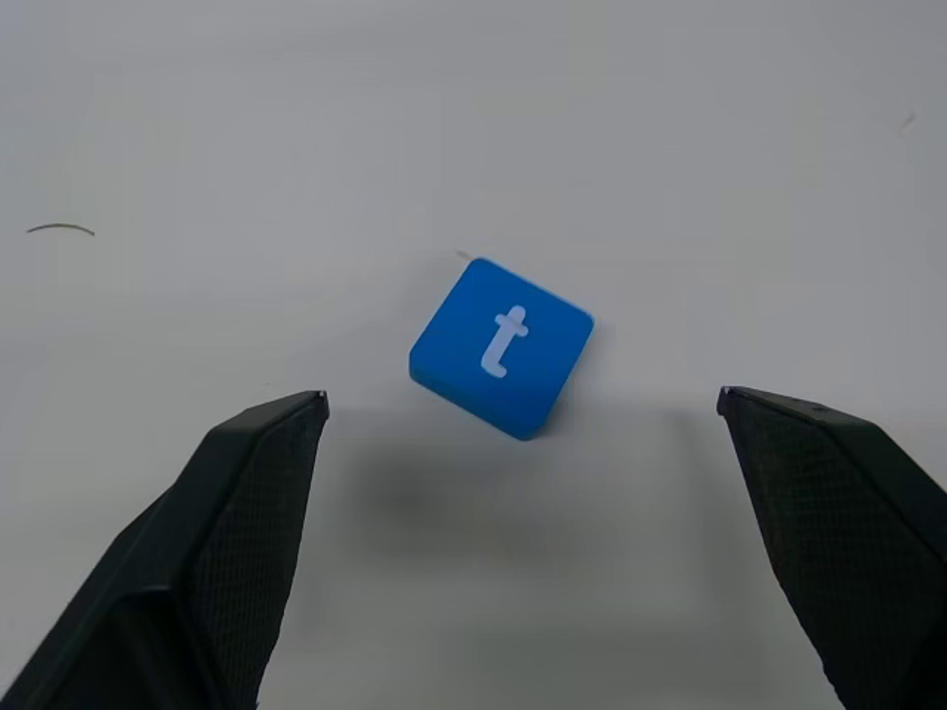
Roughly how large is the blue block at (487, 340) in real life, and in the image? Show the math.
Actual size ≈ 2.9 cm
Endpoints: (437, 312), (564, 382)
Apparent size = √((564 − 437)² + (382 − 312)²) = 145 px
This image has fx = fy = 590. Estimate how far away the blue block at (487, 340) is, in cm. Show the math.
Depth = focal length × actual size / apparent size = 590 × 2.9 / 145 = 11.8 cm
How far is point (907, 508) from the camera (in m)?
0.062
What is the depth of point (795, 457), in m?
0.080
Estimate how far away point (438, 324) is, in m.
0.117
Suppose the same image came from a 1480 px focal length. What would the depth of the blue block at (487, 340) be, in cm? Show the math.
Depth = focal length × actual size / apparent size = 1480 × 2.9 / 145 = 29.6 cm
